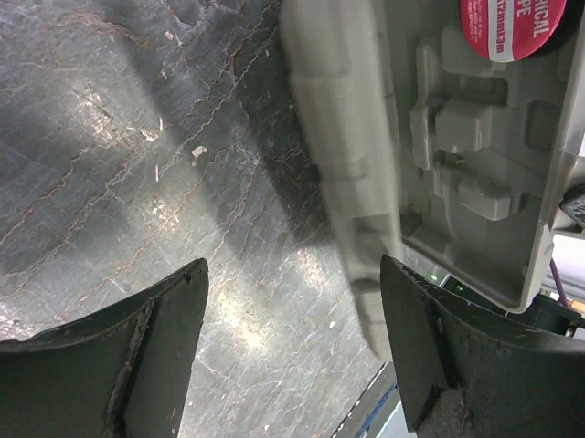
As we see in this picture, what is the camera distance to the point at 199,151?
17.4 centimetres

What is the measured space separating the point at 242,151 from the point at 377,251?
0.090m

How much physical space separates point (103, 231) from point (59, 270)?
0.023 metres

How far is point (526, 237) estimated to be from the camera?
0.579ft

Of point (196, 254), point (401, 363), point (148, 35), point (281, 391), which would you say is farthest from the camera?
point (281, 391)

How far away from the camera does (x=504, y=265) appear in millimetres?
199

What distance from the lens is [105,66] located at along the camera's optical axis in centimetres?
13.5

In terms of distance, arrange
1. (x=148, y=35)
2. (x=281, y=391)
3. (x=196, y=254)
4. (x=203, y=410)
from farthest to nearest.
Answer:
(x=281, y=391)
(x=203, y=410)
(x=196, y=254)
(x=148, y=35)

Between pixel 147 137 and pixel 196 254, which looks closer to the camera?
pixel 147 137

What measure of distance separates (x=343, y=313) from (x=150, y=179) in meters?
0.220

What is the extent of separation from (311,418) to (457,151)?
287 millimetres

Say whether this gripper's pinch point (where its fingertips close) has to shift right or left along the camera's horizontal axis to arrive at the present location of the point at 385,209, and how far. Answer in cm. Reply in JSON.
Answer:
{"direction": "right", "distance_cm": 4.6}

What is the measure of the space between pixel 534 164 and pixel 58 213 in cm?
19.7

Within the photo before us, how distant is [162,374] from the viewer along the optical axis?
0.097m

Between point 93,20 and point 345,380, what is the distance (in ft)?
1.177

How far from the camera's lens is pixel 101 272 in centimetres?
15.8

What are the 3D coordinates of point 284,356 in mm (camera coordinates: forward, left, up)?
(278, 10, -106)

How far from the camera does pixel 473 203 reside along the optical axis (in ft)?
0.593

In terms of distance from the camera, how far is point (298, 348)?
0.288 meters

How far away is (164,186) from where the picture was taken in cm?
16.7

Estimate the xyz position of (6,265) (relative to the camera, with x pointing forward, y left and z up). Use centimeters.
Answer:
(13.2, 10.9, -1.7)

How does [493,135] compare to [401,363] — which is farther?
[493,135]

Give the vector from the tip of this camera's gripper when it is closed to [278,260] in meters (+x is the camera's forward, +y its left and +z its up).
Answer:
(0.090, 0.011, -0.007)

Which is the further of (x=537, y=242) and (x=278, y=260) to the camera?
(x=278, y=260)

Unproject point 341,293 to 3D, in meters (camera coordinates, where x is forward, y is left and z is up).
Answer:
(0.310, -0.037, -0.064)

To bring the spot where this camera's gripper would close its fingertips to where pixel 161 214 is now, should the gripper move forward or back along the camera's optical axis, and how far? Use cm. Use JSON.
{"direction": "forward", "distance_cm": 2.1}

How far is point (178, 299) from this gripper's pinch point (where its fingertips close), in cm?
5.3
